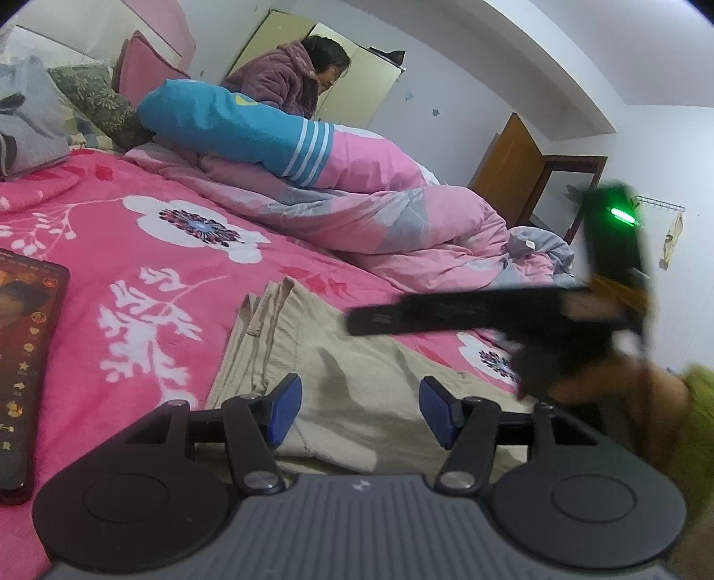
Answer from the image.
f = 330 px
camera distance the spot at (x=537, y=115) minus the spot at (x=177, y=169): 186.4cm
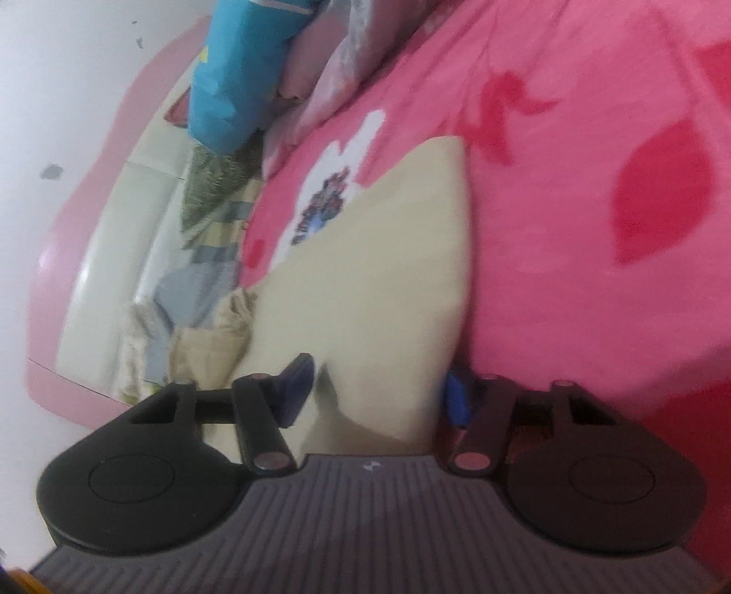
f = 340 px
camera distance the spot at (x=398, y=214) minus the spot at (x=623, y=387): 9.2cm
